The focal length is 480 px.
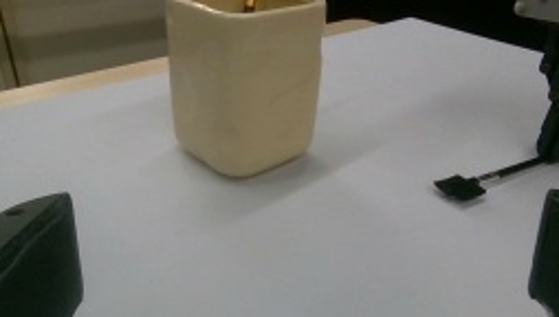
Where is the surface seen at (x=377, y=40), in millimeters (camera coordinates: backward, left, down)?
(-609, -122, -147)

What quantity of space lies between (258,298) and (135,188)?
0.120m

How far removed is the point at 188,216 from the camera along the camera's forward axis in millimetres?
278

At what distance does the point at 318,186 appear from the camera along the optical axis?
314 mm

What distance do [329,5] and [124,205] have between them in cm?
139.3

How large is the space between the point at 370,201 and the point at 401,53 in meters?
0.315

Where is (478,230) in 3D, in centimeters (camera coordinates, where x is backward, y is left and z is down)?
(-28.4, -11.7, 4.2)

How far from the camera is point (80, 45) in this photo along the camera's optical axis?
1.483 m

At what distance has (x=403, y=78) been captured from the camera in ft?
1.641

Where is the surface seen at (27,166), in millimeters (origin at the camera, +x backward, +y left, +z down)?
(-315, 172, 5)

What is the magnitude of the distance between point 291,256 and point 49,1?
1407 mm

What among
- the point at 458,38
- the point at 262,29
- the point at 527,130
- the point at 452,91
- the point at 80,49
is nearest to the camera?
the point at 262,29

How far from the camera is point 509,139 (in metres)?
0.390

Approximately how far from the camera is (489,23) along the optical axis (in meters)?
1.166

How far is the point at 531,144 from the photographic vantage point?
0.384 meters

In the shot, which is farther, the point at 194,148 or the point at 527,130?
the point at 527,130

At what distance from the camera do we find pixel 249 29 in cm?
26.4

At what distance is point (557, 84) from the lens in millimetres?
351

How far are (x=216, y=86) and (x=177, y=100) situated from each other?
0.173 feet

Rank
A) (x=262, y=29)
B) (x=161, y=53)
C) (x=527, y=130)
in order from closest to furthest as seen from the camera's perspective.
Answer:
(x=262, y=29) < (x=527, y=130) < (x=161, y=53)

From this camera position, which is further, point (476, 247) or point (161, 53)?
point (161, 53)

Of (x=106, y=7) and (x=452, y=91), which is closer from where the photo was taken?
(x=452, y=91)

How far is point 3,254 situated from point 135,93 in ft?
1.243
